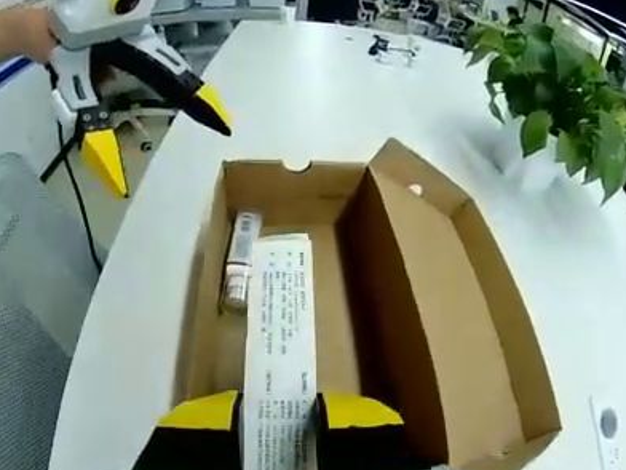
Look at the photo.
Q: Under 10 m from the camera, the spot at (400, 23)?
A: yes
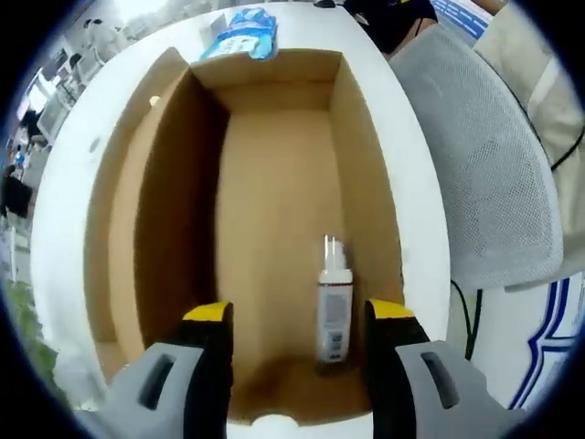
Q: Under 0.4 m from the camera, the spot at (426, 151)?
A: yes
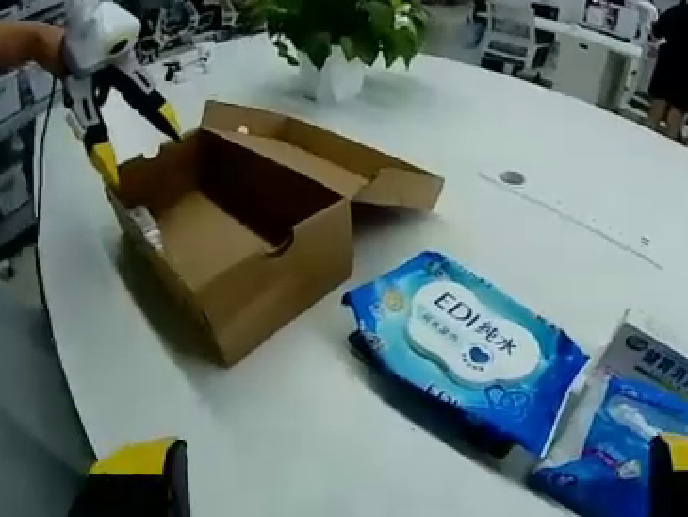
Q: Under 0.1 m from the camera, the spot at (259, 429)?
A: no
